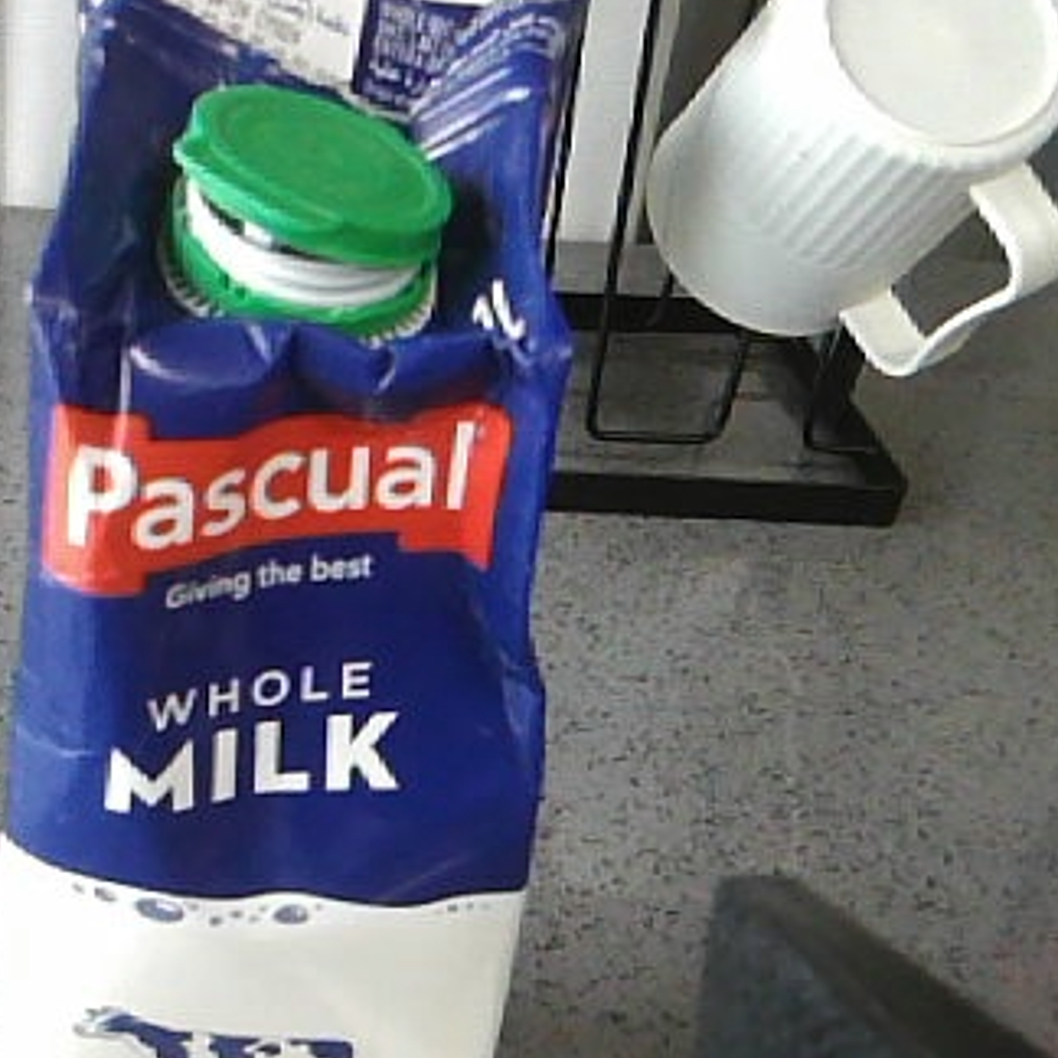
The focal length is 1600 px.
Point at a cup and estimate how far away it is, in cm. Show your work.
Location: (883, 102)
Opposite edges: (746, 33), (1057, 277)
Apparent size = sqrt((1057 - 746)^2 + (277 - 33)^2) = 395 px
Physical size ≈ 9.9 cm
Depth = focal length * physical size / apparent size = 1600 * 9.9 / 395 = 40.1 cm
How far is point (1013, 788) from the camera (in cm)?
39.5
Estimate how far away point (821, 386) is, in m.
0.52
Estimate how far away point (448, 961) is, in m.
0.21
